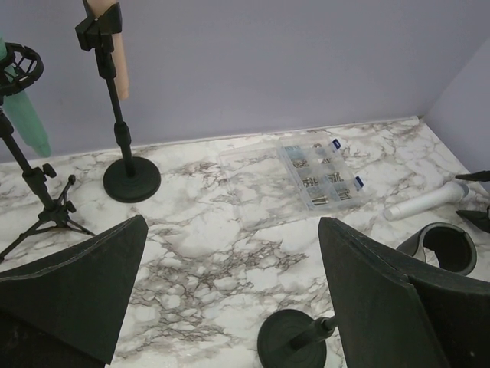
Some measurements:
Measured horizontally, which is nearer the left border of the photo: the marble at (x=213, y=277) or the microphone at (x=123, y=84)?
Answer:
the microphone
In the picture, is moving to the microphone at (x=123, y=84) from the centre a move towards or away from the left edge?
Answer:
towards
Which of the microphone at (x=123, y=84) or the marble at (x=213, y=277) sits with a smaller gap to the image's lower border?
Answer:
the marble
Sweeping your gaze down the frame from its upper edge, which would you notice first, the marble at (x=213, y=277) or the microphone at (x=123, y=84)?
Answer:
the microphone
